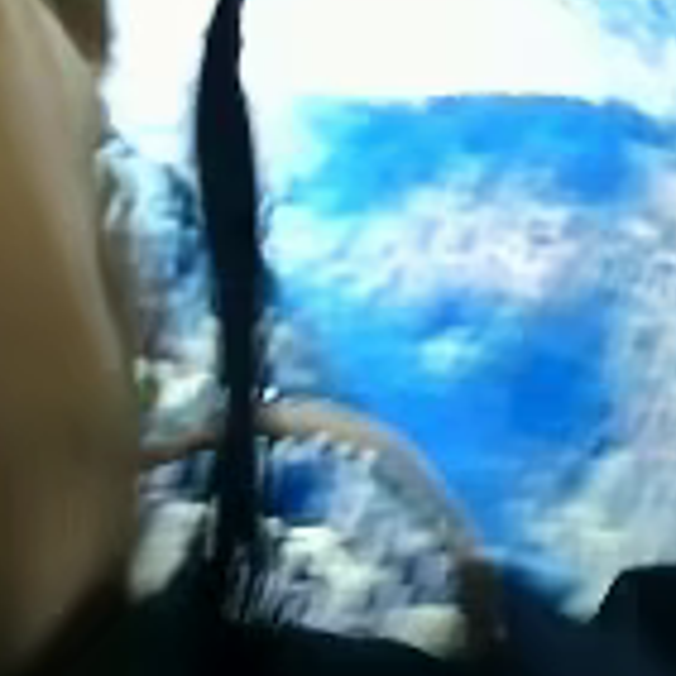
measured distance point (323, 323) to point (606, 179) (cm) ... 6.5
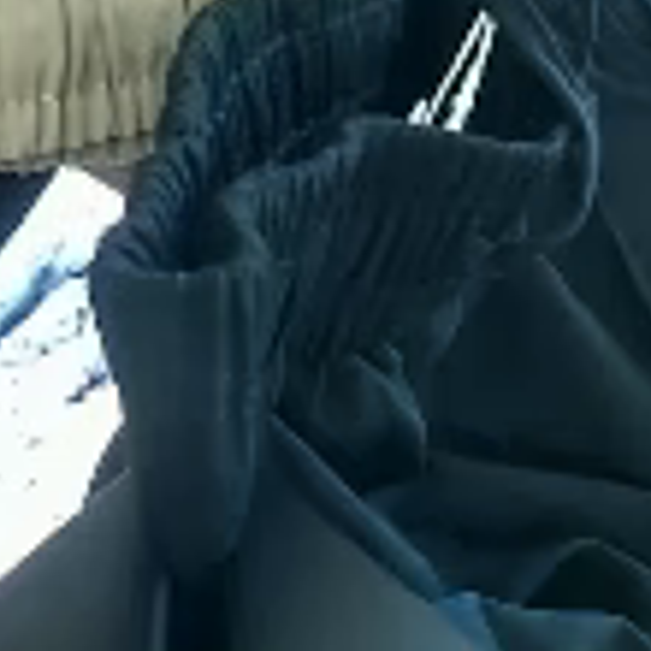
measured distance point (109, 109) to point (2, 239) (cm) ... 4.7
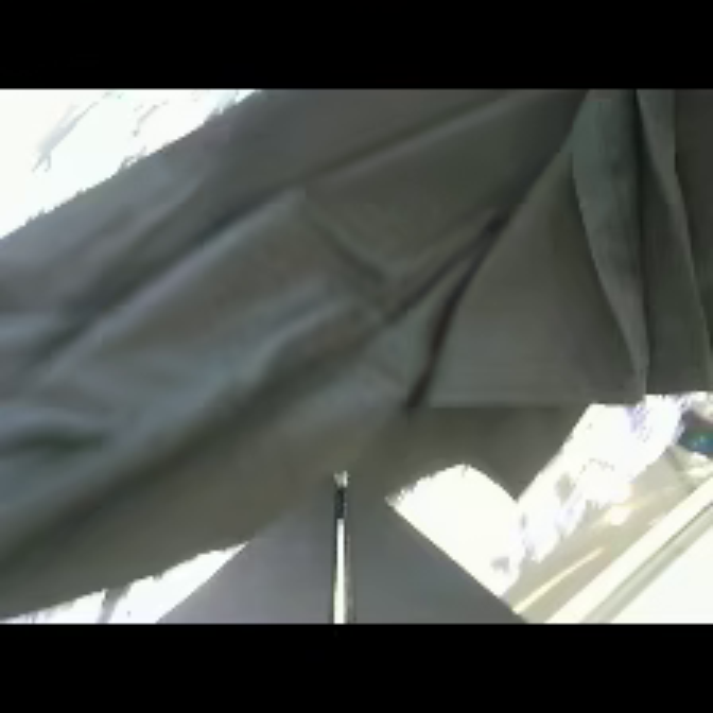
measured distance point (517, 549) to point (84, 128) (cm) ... 34.4
